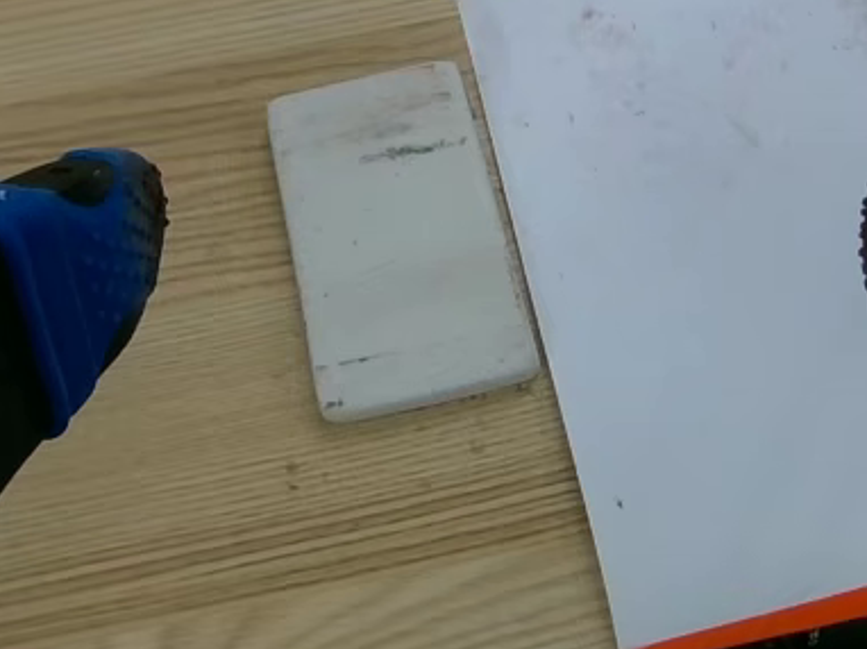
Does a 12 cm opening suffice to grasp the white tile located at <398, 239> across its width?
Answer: yes
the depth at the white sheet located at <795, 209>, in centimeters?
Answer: 27.0 cm
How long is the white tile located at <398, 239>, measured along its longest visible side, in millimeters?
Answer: 101 mm
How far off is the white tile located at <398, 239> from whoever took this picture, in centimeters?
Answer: 26.1 cm
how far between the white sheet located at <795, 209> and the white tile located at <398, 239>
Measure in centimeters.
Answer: 12.1 cm
